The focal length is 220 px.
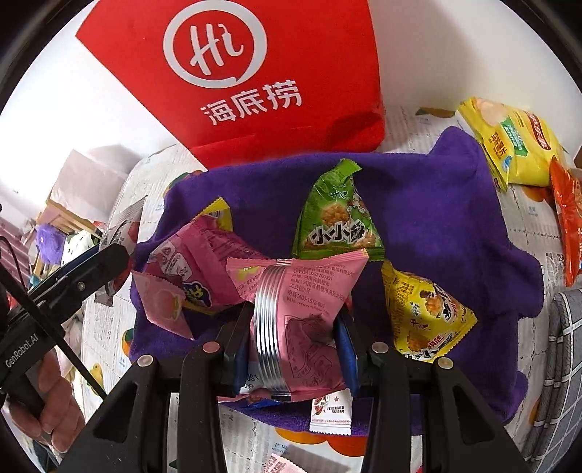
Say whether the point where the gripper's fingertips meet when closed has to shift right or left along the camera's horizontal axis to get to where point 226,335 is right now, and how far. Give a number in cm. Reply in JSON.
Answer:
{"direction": "left", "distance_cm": 2.9}

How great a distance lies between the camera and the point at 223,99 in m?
0.155

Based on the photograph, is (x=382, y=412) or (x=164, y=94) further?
(x=164, y=94)

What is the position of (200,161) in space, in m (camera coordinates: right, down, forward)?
(-0.119, -0.110, 0.250)

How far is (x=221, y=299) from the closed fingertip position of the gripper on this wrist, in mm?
65

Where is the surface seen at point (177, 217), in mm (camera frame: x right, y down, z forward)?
(-134, -35, 228)

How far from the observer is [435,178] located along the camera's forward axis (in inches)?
6.15

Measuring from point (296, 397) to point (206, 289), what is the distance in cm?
10.6

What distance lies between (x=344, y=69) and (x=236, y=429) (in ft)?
0.994

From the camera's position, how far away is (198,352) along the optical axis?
7.0 cm

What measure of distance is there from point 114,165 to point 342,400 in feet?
2.003

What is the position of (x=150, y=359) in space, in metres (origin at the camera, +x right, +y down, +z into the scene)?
(-0.053, 0.041, 0.061)

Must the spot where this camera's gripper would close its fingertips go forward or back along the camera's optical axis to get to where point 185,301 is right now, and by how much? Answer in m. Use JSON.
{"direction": "forward", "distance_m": 0.026}

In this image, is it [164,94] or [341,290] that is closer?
[341,290]

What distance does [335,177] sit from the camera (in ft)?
0.463

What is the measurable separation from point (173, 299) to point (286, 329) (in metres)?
0.116

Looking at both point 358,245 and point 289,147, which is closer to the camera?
point 358,245

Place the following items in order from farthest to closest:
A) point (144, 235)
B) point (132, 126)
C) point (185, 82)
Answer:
point (132, 126) > point (144, 235) > point (185, 82)

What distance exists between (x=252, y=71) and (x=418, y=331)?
0.681 ft

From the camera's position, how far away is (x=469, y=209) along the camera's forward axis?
140 millimetres

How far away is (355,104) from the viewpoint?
150mm

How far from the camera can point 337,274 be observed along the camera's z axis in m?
0.101

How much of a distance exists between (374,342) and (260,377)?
4.8cm

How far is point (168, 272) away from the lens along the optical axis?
5.85 inches

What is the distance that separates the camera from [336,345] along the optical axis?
3.51 inches

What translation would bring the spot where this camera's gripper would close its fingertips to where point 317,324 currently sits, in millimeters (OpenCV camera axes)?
(8, -5, -41)

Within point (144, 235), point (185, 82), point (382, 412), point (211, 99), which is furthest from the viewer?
point (144, 235)
